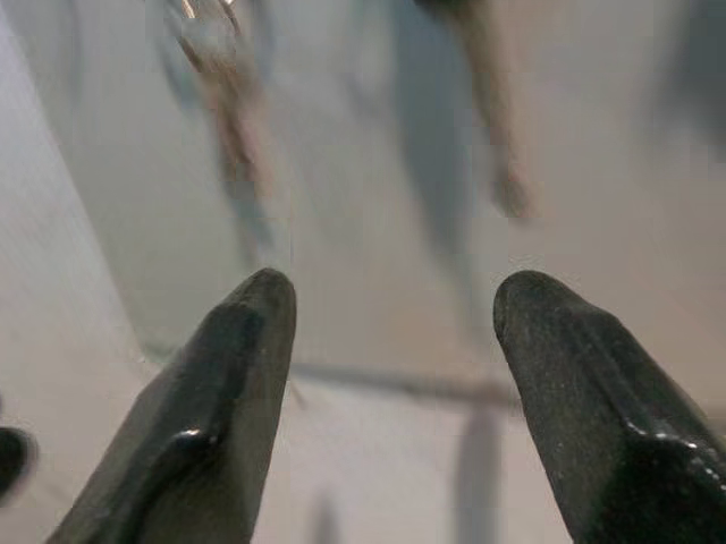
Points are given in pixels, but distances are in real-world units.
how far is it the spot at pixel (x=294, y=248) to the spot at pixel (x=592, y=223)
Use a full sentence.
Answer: Measured point to point, the spot at pixel (x=294, y=248) and the spot at pixel (x=592, y=223) are 0.085 m apart.
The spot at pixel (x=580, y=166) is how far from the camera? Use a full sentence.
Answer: The distance between the lens and the spot at pixel (x=580, y=166) is 0.098 m.
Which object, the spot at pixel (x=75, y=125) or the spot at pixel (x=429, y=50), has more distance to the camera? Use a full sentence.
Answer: Of the pair the spot at pixel (x=75, y=125) and the spot at pixel (x=429, y=50), the one farther out is the spot at pixel (x=75, y=125).
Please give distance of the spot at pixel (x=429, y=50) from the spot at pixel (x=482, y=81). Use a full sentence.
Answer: The 3D distance between the spot at pixel (x=429, y=50) and the spot at pixel (x=482, y=81) comes to 0.014 m.
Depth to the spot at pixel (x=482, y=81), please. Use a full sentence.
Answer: In camera coordinates, the spot at pixel (x=482, y=81) has a depth of 0.100 m.
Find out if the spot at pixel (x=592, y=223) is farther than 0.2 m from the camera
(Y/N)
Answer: N
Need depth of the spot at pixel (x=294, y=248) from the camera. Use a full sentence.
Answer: From the viewpoint of this photo, the spot at pixel (x=294, y=248) is 0.145 m away.
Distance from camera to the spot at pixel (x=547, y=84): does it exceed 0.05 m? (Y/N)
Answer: Y
